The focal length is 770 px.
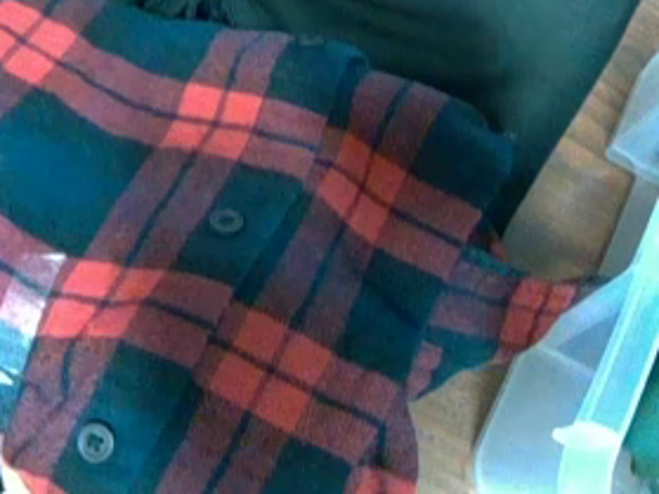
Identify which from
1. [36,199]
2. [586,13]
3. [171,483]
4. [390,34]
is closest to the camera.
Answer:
[171,483]

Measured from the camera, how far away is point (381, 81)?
0.264 metres

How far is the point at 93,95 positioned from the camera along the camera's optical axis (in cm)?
27.6

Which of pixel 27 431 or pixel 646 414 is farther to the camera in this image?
pixel 646 414

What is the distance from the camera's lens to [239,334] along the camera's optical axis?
235 mm

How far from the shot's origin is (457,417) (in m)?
0.323

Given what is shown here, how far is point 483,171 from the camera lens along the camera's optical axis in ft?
0.837

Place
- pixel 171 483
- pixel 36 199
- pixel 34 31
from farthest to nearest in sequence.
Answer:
1. pixel 34 31
2. pixel 36 199
3. pixel 171 483

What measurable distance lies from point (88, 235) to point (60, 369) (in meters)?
0.043

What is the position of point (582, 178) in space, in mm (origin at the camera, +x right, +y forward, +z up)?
(120, 360, 33)

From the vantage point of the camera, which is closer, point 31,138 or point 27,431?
point 27,431

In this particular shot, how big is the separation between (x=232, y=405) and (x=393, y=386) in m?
0.048

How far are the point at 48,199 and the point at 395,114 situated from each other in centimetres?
11.9

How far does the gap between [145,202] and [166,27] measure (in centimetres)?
7.3

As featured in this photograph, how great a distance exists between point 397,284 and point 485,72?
10.5 centimetres

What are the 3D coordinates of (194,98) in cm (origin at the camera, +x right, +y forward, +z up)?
(-4.8, 27.3, 5.4)

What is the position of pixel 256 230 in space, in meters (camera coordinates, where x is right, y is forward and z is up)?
(-0.024, 0.253, 0.006)

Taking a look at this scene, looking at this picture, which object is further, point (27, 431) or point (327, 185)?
point (327, 185)

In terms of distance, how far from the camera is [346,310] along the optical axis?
244 millimetres

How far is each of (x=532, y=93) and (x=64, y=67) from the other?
7.23 inches

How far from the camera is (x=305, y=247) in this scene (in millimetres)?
254

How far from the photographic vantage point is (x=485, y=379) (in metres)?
0.329

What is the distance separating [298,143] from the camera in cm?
26.8
